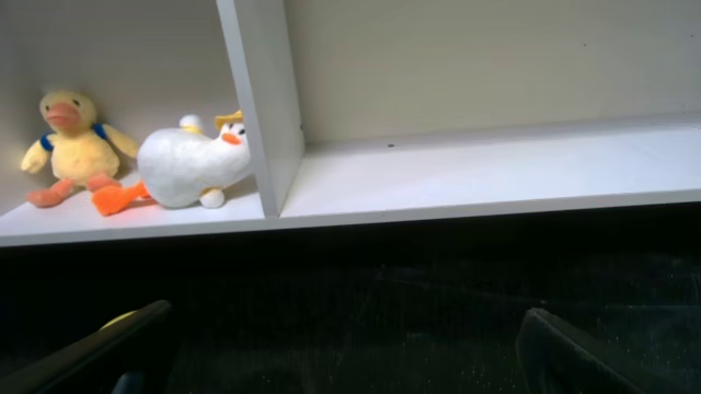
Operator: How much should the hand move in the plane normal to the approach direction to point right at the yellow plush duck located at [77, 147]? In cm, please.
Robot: Left 30.7 centimetres / down 6.1 centimetres.
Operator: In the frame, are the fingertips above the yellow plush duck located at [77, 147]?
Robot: No.
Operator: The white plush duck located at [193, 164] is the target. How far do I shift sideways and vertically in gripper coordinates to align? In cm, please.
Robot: Left 14.5 centimetres / down 5.1 centimetres.
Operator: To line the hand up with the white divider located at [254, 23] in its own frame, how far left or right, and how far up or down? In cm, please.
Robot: Left 8.1 centimetres / up 6.3 centimetres.
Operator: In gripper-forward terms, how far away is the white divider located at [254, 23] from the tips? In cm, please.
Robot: 24.8 centimetres.
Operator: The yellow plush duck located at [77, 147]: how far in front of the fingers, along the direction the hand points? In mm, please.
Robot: 296 millimetres.
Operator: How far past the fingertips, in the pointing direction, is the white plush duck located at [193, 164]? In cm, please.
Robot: 22.4 centimetres.
